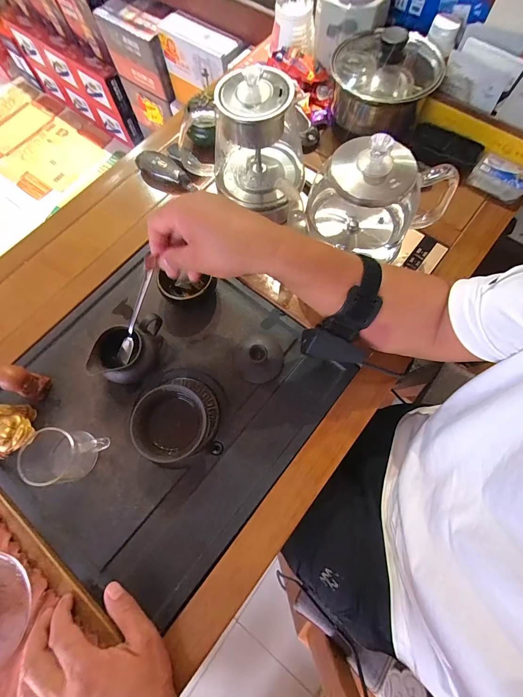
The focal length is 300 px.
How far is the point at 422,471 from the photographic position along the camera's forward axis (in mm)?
364

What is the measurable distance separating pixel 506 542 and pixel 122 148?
1.821 m

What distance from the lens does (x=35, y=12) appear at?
114.1 cm

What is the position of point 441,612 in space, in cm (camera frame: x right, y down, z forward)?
(15.6, 23.0, 26.3)

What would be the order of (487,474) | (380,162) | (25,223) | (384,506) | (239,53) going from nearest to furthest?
(487,474), (380,162), (384,506), (239,53), (25,223)

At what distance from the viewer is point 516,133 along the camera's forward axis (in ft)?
1.454

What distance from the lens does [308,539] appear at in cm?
40.2

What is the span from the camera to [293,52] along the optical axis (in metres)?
0.528

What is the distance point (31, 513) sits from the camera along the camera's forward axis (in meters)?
0.357

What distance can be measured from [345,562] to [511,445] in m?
0.251

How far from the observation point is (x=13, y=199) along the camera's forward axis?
1323 mm

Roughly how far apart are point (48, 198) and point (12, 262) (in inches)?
45.96

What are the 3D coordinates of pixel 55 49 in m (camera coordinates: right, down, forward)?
(-0.788, -1.146, 1.160)

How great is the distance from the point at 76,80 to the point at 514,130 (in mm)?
1554

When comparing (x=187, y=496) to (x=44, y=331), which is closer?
(x=187, y=496)

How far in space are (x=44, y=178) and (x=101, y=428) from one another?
1.511 m

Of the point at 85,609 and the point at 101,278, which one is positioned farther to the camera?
the point at 101,278

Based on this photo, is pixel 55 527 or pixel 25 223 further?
pixel 25 223

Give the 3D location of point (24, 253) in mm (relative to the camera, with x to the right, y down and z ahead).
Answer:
(-364, -147, 465)

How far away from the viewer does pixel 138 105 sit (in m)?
1.151

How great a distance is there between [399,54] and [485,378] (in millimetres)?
470

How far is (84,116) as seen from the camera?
141.8 centimetres

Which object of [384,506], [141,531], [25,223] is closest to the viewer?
[141,531]
